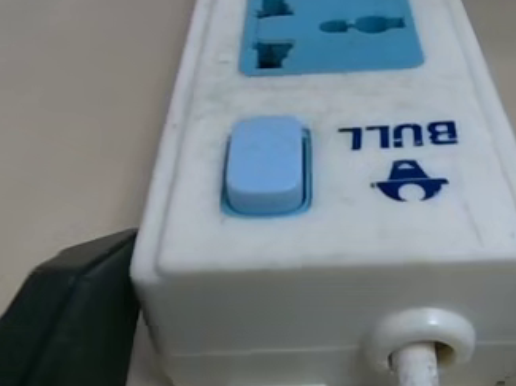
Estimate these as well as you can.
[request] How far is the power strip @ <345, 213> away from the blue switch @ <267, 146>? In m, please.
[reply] 0.015 m
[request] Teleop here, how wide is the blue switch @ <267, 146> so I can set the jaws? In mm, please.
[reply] 12 mm
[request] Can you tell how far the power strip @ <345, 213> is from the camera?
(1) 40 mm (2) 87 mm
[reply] 2
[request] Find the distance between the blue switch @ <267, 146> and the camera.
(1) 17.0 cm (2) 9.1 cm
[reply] 2
